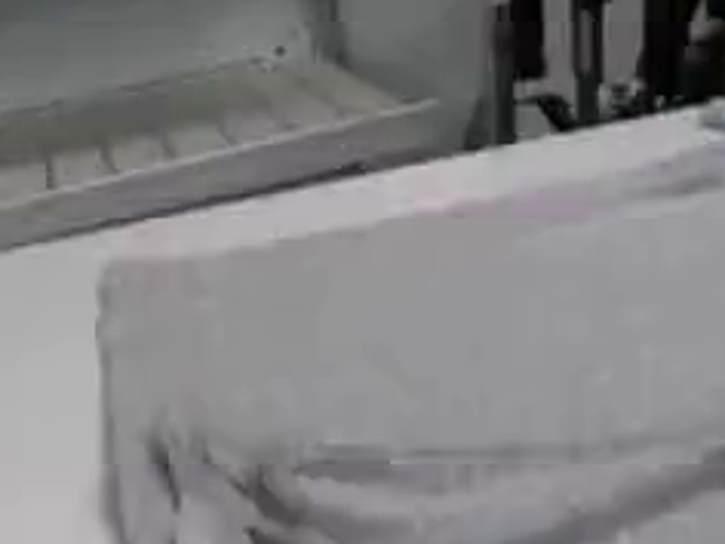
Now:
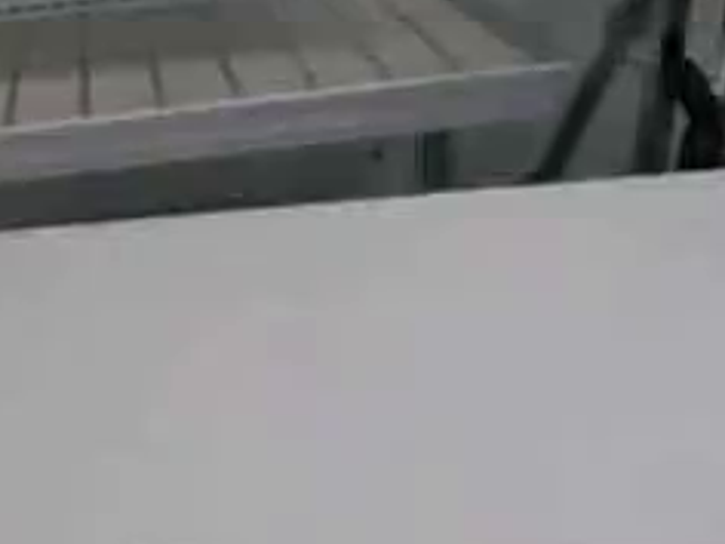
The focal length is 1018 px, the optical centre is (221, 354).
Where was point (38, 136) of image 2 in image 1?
[20, 207]
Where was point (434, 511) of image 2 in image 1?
[309, 338]
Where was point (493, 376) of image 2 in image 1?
[350, 271]
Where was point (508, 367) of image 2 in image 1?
[360, 265]
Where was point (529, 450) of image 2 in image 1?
[370, 302]
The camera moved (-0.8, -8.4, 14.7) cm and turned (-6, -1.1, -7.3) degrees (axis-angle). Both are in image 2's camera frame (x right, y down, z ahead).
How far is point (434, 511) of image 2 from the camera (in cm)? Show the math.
In image 1: (309, 338)
Lens distortion: small
Without the rotation = (309, 338) rotated by (6, 1.1, 7.3) degrees = (337, 244)
Parallax in y = 244 - 511 = -267 px
Pixels from centre = 244 - 354 = -110 px
Depth = (focal length * move down - pixels from centre * move ahead) / parallax = (1018 * (-8.4) - (-110) * 14.7) / (-267) = (-8551.2 - (-1617)) / (-267) = -6934.2 / (-267) = 26.0 cm
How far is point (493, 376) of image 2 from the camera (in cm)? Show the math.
In image 1: (350, 271)
Lens distortion: small
Without the rotation = (350, 271) rotated by (6, 1.1, 7.3) degrees = (388, 181)
Parallax in y = 181 - 376 = -195 px
Pixels from centre = 181 - 354 = -173 px
Depth = (focal length * move down - pixels from centre * move ahead) / parallax = (1018 * (-8.4) - (-173) * 14.7) / (-195) = (-8551.2 - (-2543.1)) / (-195) = -6008.1 / (-195) = 30.8 cm
